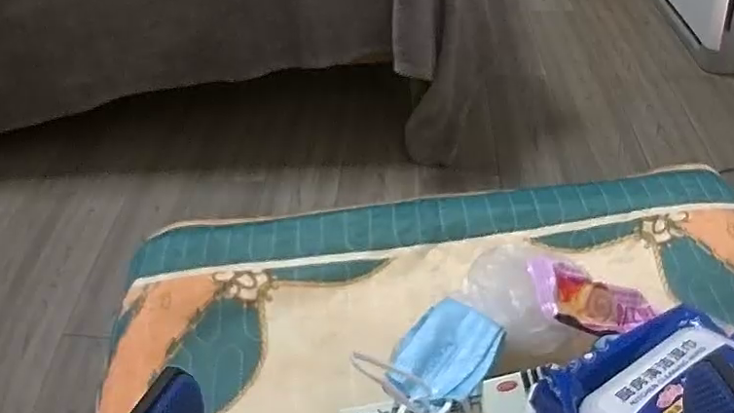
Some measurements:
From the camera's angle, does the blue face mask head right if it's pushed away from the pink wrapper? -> no
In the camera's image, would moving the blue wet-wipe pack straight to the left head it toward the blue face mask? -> yes
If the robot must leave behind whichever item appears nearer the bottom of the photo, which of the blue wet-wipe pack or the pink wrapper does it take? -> the pink wrapper
